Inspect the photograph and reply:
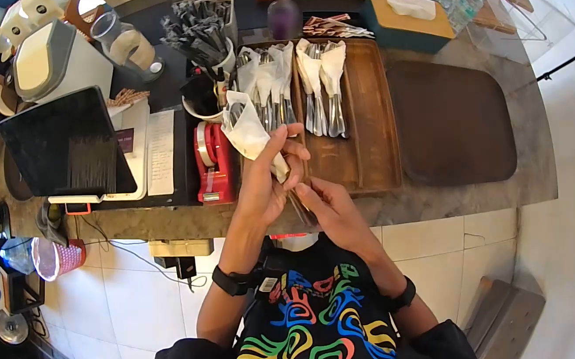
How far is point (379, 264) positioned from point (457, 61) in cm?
63.4

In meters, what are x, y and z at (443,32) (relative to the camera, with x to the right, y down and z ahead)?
(0.395, -0.365, 0.513)

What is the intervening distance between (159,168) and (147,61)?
0.212 metres

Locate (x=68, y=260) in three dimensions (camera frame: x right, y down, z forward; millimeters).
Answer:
(-1446, 529, 1291)

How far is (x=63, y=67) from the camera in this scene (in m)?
0.315

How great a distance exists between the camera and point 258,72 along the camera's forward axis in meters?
0.550

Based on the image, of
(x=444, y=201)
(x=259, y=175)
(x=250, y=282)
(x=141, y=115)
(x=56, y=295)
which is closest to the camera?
(x=259, y=175)

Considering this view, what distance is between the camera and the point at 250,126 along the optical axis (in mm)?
331

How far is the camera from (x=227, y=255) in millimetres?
348

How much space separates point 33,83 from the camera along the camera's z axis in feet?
0.969

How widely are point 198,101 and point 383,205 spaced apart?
43.7cm

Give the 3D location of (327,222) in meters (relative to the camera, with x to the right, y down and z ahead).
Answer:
(0.052, 0.054, 0.338)

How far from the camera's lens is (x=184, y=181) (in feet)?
1.554

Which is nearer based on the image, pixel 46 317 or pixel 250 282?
pixel 250 282

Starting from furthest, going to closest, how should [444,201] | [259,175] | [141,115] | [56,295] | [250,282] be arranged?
[56,295], [444,201], [141,115], [250,282], [259,175]

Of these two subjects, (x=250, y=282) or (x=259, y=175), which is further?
(x=250, y=282)

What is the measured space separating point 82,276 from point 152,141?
1839mm

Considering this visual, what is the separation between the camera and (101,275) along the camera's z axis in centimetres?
150.8

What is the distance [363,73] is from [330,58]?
0.333 feet

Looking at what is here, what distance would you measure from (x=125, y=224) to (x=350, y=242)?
0.537m

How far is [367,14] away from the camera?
0.571m

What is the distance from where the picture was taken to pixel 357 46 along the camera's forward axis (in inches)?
23.44

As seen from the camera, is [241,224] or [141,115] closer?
[241,224]
